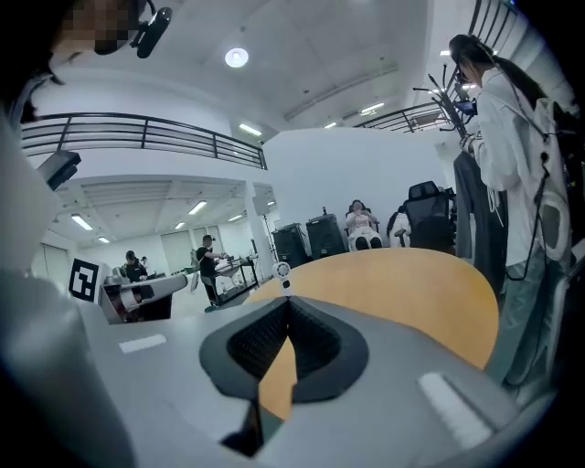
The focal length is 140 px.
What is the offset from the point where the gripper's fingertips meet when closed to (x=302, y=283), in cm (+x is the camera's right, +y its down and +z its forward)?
(6.3, 20.7, 55.1)

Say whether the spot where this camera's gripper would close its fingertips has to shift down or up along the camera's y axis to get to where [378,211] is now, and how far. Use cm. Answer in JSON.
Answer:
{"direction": "up", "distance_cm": 41.8}

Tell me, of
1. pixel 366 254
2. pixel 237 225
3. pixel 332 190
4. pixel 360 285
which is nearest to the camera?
pixel 360 285

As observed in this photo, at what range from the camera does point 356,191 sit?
2.42 m

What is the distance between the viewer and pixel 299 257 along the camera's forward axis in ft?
8.40

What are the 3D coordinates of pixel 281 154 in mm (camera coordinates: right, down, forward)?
(-235, -1844, 3070)

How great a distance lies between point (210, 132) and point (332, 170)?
259.9 cm

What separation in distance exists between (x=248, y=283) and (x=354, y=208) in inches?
93.76

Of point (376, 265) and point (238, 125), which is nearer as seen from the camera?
point (376, 265)

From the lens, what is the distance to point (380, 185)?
2.18 metres

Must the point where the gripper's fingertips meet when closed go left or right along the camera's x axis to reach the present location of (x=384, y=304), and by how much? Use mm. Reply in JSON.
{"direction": "right", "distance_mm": 274}

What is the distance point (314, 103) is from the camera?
12.972 feet

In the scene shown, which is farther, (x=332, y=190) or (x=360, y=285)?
(x=332, y=190)

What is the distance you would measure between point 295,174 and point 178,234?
18.599 feet

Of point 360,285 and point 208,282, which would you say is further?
point 208,282

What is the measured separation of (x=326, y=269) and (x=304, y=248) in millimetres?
2026

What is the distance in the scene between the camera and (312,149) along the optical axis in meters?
2.68

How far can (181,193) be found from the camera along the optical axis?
2.55 metres

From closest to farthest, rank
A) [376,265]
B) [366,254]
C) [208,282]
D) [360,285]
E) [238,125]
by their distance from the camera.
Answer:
[360,285]
[376,265]
[366,254]
[208,282]
[238,125]

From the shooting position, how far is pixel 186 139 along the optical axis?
1870 millimetres

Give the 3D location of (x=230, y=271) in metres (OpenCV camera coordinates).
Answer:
(-1.013, 0.669, 2.177)

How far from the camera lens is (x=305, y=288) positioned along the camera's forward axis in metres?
0.60

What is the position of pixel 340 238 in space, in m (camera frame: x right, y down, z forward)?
(0.866, 0.116, 2.327)

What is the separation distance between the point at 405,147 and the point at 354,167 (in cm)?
103.6

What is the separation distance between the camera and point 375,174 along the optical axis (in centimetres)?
218.8

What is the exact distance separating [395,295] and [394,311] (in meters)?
0.07

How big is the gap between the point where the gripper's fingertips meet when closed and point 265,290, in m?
0.65
